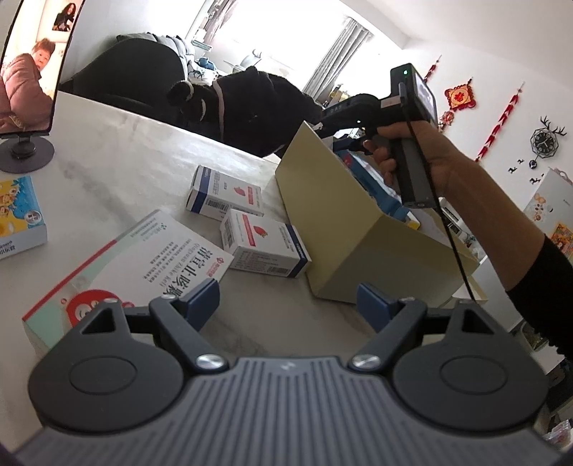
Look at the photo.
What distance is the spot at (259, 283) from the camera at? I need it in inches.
roughly 9.9 in
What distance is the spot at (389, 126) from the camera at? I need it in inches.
roughly 11.6 in
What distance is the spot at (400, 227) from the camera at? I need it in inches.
roughly 9.1 in
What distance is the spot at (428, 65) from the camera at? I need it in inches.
roughly 112.9 in
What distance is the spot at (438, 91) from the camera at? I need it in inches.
roughly 105.6 in
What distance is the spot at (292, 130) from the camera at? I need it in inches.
roughly 40.8 in
